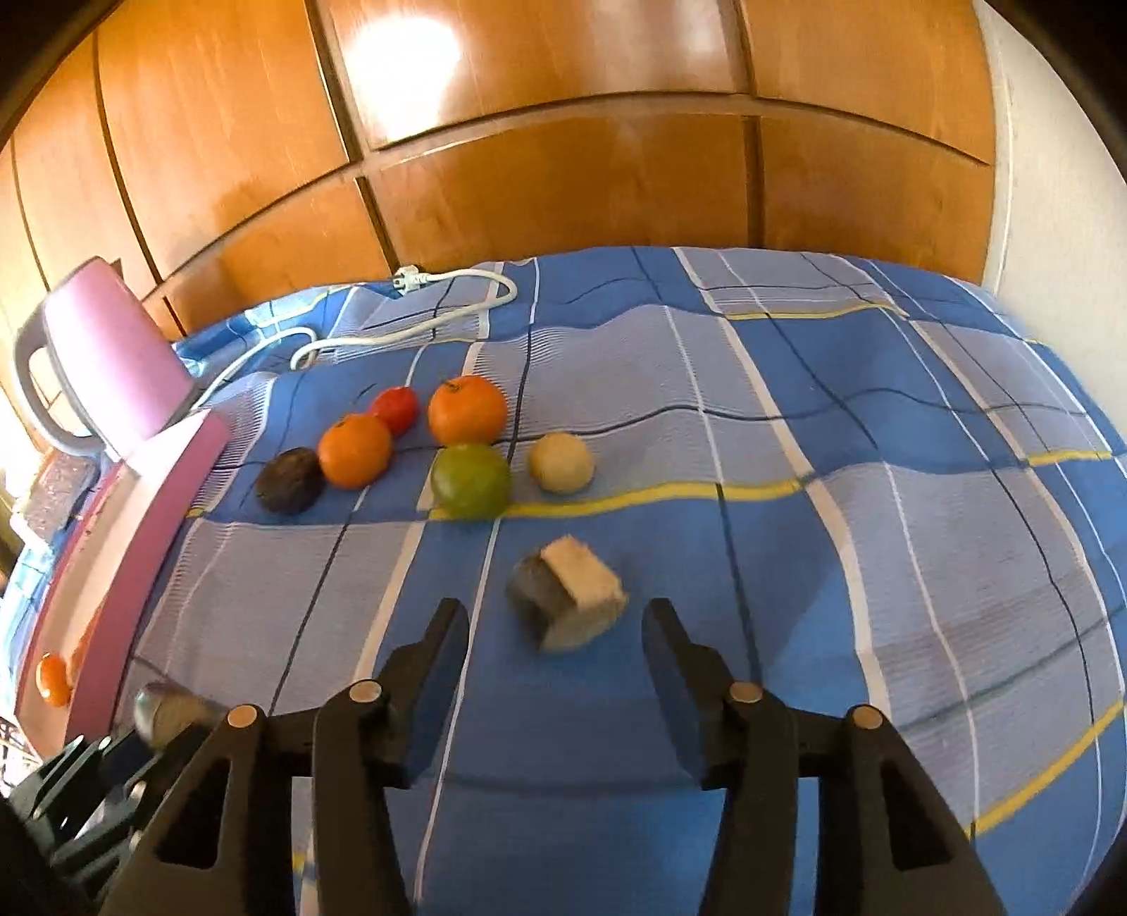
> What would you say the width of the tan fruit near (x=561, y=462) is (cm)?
About 2.5 centimeters.
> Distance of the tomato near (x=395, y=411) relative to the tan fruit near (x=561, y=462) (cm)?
About 11.0 centimeters.
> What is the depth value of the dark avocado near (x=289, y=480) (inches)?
About 7.7 inches.
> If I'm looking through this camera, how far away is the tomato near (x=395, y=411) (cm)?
About 22.5 centimeters.
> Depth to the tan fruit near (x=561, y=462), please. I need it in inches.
About 6.8 inches.
